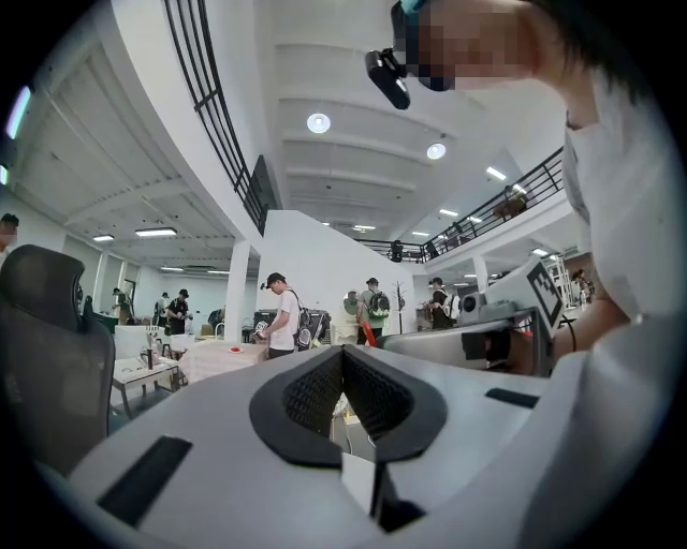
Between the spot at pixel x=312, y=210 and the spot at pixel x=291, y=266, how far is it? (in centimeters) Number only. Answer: 429.4
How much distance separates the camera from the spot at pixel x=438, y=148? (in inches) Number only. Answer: 130.1
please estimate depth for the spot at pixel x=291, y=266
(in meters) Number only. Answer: 3.583
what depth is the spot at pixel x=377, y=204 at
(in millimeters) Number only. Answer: 6654
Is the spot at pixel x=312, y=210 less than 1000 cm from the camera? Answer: Yep
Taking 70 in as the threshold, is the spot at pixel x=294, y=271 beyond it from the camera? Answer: Yep
